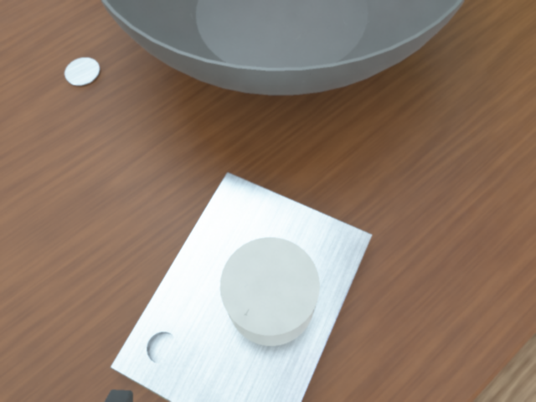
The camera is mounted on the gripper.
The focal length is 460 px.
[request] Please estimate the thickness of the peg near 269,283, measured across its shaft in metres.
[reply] 0.03
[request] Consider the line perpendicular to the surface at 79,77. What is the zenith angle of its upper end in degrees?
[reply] 0
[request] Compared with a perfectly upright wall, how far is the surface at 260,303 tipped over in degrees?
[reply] 90
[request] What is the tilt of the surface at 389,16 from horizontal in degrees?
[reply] 37
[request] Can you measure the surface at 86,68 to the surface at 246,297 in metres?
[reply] 0.16
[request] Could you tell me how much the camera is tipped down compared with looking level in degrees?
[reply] 65
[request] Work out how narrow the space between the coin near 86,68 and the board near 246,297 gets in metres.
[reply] 0.09
